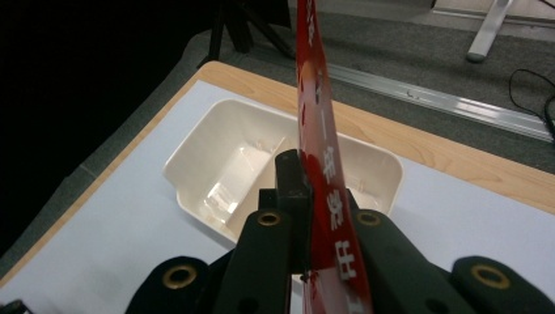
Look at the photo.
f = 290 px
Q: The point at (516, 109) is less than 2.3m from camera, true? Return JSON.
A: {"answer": true}
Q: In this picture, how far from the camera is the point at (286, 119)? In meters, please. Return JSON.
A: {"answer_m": 0.329}
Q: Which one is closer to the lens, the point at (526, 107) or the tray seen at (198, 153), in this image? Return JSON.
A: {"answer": "tray seen at (198, 153)"}
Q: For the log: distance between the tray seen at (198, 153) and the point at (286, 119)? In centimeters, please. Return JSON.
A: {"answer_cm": 12.2}
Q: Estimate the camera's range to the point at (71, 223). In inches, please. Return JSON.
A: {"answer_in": 16.8}
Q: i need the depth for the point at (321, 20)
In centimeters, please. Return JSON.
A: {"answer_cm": 160.9}
